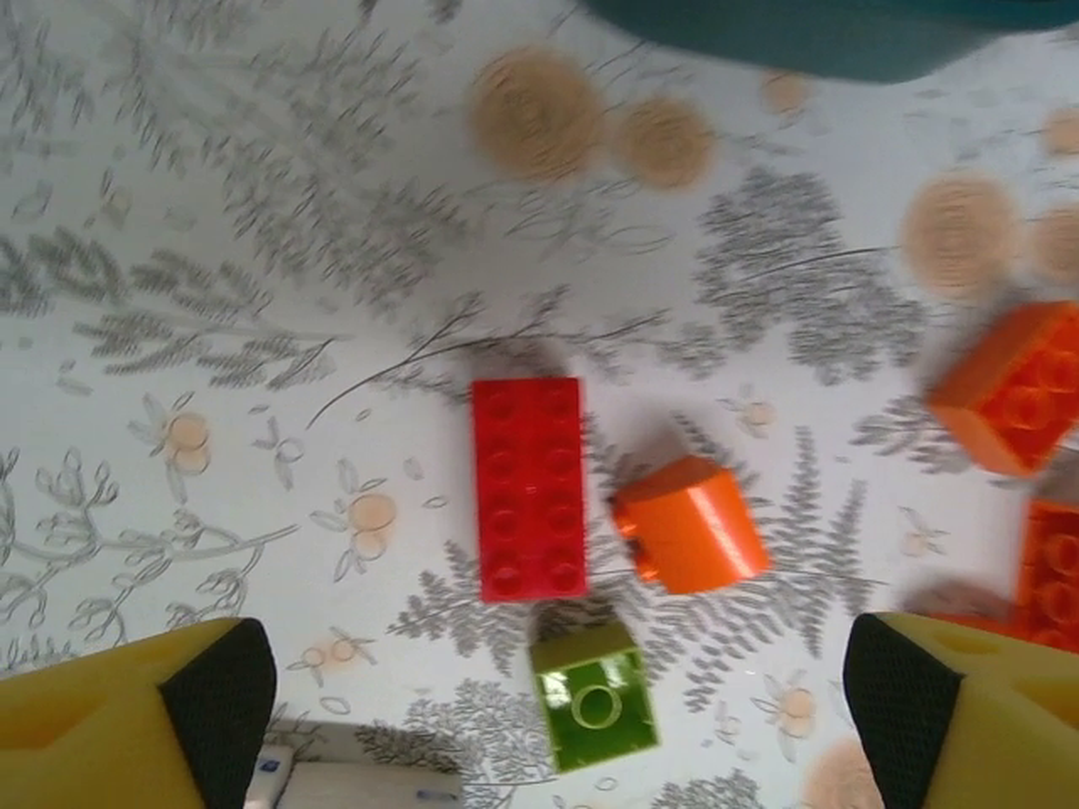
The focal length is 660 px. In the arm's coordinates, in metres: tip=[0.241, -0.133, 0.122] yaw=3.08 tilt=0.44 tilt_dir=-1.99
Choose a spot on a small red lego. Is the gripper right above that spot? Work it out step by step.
Small red lego: at (526, 420)
Going straight down, the gripper lands at: (503, 519)
Gap right in the image: about 0.006 m
Gap up in the image: about 0.026 m
Image right, in the arm's axes = (cos(yaw), sin(yaw)) = (cos(3.08), sin(3.08)) = (-0.998, 0.062)
Image up, in the arm's axes = (-sin(yaw), cos(yaw)) = (-0.062, -0.998)
Move = gap right * image right + gap up * image up = 0.006 * (-0.998, 0.062) + 0.026 * (-0.062, -0.998) = (-0.008, -0.026) m
Target = tip + move = (0.241, -0.133) + (-0.008, -0.026) = (0.233, -0.159) m
Distance to move = sqrt((-0.008)^2 + (-0.026)^2) = 0.027 m
Lined up (within 0.02 m)? 0.027 >= 0.02, so no
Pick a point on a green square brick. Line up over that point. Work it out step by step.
Green square brick: at (590, 673)
Going straight down, the gripper lands at: (503, 519)
Gap right in the image: about 0.024 m
Gap up in the image: about -0.047 m
Image right, in the arm's axes = (cos(yaw), sin(yaw)) = (cos(3.08), sin(3.08)) = (-0.998, 0.062)
Image up, in the arm's axes = (-sin(yaw), cos(yaw)) = (-0.062, -0.998)
Move = gap right * image right + gap up * image up = 0.024 * (-0.998, 0.062) + (-0.047) * (-0.062, -0.998) = (-0.021, 0.048) m
Target = tip + move = (0.241, -0.133) + (-0.021, 0.048) = (0.220, -0.085) m
Distance to move = sqrt((-0.021)^2 + 0.048^2) = 0.052 m
Lined up before the move (within 0.02 m)? 0.052 >= 0.02, so no
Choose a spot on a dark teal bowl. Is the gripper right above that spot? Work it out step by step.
Dark teal bowl: at (867, 41)
Going straight down, the gripper lands at: (503, 519)
Gap right in the image: about 0.095 m
Gap up in the image: about 0.123 m
Image right, in the arm's axes = (cos(yaw), sin(yaw)) = (cos(3.08), sin(3.08)) = (-0.998, 0.062)
Image up, in the arm's axes = (-sin(yaw), cos(yaw)) = (-0.062, -0.998)
Move = gap right * image right + gap up * image up = 0.095 * (-0.998, 0.062) + 0.123 * (-0.062, -0.998) = (-0.102, -0.117) m
Target = tip + move = (0.241, -0.133) + (-0.102, -0.117) = (0.139, -0.250) m
Distance to move = sqrt((-0.102)^2 + (-0.117)^2) = 0.155 m
Lined up (within 0.02 m)? 0.155 >= 0.02, so no
